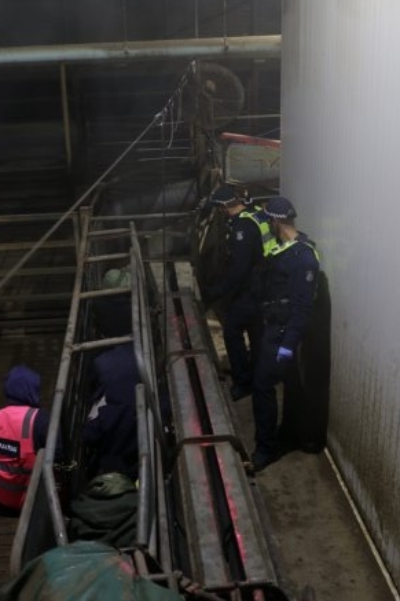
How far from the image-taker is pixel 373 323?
13.6 ft

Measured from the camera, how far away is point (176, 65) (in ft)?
36.4

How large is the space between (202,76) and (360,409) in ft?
22.6

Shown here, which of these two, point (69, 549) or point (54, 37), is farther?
point (54, 37)

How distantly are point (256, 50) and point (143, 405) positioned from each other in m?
6.96

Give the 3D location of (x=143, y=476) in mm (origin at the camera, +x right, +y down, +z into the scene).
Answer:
(-260, 805, 3080)

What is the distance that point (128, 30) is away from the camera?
10736mm

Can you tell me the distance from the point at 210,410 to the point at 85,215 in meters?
3.19

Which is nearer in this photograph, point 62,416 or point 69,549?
point 69,549

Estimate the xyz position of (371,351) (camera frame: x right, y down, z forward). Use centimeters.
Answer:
(109, 32, 421)

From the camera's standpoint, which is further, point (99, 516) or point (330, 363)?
point (330, 363)

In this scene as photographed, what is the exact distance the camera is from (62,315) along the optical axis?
7984 millimetres

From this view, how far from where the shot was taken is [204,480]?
3.74 metres

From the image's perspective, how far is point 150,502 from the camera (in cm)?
306

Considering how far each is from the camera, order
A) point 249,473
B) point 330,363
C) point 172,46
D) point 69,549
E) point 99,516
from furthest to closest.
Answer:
point 172,46
point 330,363
point 249,473
point 99,516
point 69,549

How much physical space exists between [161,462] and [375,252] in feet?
5.94

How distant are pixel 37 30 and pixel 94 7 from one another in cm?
101

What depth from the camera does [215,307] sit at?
7860 millimetres

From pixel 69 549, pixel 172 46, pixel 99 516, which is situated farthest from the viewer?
pixel 172 46

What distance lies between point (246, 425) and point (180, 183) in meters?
5.32

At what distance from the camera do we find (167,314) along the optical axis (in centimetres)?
605

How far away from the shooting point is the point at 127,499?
10.8 ft

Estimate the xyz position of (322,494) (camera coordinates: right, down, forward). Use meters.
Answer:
(0.90, 1.42, 4.98)
